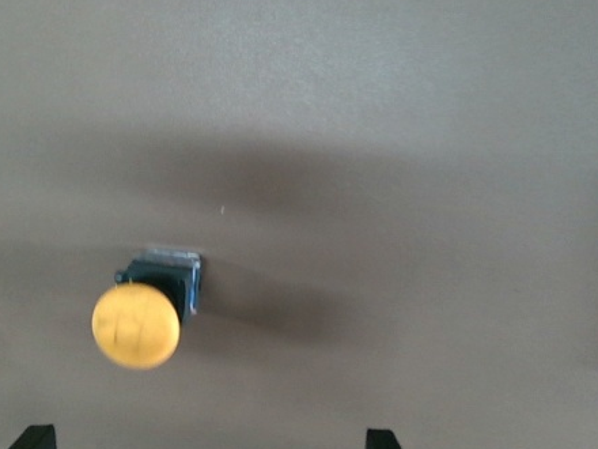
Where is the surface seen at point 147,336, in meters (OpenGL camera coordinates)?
(-0.067, -0.049, -0.224)

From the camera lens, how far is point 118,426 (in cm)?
31.6

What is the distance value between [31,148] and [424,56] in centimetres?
21.6

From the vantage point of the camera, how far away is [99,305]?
221mm

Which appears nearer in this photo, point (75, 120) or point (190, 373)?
point (75, 120)

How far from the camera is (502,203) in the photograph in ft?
0.971

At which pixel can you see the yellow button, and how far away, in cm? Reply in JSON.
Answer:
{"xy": [136, 324], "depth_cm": 22.3}

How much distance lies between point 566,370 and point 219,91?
0.835 feet

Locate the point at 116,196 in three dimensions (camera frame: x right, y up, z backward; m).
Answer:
(-0.102, 0.016, -0.288)

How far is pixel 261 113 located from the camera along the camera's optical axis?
0.926 feet

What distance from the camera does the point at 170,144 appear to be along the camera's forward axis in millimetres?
284

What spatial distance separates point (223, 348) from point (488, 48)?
0.217 metres

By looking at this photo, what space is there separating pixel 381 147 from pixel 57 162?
6.99 inches

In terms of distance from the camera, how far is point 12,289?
29.6cm

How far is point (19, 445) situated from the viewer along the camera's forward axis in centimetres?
12.6

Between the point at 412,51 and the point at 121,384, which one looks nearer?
the point at 412,51

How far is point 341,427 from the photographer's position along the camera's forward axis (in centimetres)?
32.0

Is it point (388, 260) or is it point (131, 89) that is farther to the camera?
point (388, 260)
